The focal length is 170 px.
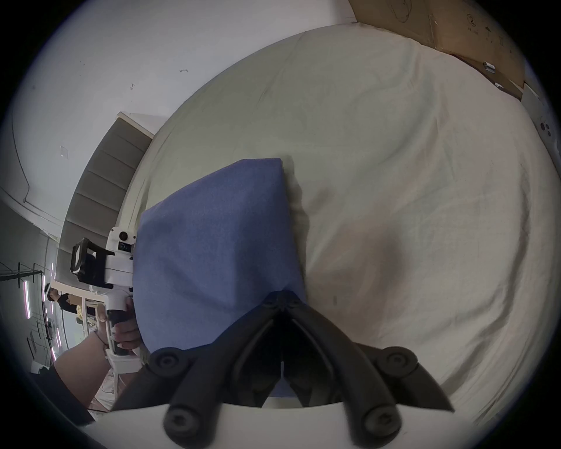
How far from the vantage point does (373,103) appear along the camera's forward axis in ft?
0.40

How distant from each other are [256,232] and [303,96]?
185mm

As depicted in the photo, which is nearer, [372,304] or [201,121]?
[372,304]

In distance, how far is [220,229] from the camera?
130 millimetres

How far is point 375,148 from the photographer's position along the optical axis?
110 mm

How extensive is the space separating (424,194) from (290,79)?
0.27m

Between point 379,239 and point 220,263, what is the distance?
116 millimetres

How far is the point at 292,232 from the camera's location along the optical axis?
121 mm

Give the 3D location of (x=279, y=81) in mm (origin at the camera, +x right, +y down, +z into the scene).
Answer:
(-2, -248, 219)

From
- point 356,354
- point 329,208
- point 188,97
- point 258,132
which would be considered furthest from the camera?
point 188,97

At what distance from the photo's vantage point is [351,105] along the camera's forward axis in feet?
0.44

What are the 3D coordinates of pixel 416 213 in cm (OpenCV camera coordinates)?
(8.8, -0.7, 8.4)

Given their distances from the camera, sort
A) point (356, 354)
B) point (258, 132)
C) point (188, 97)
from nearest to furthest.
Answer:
1. point (356, 354)
2. point (258, 132)
3. point (188, 97)

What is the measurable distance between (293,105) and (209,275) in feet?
0.69

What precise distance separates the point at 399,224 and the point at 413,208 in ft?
0.05

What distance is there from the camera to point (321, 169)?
12.5cm

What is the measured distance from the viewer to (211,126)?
0.27 meters

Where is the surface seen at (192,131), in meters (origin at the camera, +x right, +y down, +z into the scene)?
(-0.204, -0.217, 0.314)

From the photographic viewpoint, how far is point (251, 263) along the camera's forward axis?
115 millimetres

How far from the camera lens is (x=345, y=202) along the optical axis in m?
0.11

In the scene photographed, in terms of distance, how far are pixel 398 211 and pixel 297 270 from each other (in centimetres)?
7.9

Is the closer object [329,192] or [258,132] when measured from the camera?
[329,192]
